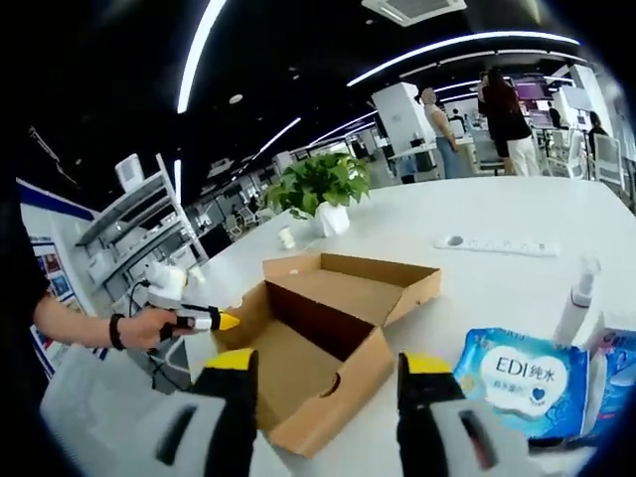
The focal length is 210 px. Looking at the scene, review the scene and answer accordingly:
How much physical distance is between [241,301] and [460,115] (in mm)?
6548

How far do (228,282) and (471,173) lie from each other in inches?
129.84

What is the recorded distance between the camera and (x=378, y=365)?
200mm

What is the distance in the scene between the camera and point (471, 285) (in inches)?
11.29

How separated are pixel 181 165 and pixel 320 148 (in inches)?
150.43

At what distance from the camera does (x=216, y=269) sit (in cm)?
108.3

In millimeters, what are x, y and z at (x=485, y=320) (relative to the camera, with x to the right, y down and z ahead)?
(220, 90, 220)

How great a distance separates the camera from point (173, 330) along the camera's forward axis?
0.274 metres

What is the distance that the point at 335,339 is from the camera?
0.952 feet

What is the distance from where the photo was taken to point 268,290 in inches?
16.75

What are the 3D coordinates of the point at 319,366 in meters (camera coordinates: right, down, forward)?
(-0.012, 0.162, 0.277)

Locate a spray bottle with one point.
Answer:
(576,298)

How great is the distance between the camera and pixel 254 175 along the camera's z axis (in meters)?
5.525

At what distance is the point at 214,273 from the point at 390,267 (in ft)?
3.282

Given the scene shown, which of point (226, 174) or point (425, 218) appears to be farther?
point (226, 174)

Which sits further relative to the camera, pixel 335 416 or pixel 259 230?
pixel 259 230

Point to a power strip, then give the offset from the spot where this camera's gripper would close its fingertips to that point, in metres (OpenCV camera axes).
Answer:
(487,243), offset (0.328, -0.081, 0.221)

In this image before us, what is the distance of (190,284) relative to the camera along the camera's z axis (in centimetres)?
107.7

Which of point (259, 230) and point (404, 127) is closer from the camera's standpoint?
point (259, 230)
